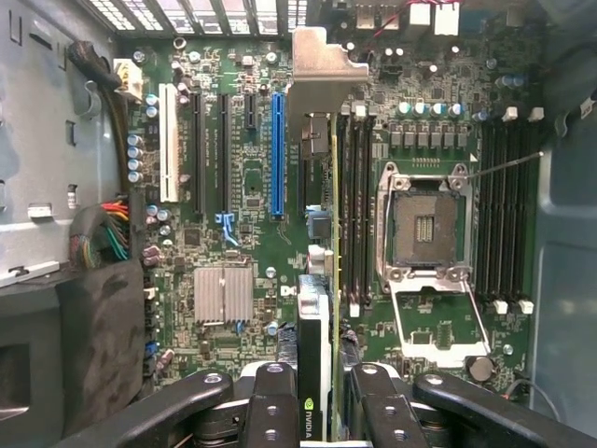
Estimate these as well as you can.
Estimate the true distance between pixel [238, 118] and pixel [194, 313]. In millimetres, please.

Roughly 155mm

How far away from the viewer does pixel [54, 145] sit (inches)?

Roughly 8.1in

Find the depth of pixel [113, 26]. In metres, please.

Roughly 0.257m

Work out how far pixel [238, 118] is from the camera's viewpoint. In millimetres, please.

Roughly 282mm

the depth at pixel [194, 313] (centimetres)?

Roughly 28.6cm

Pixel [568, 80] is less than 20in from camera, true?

Yes

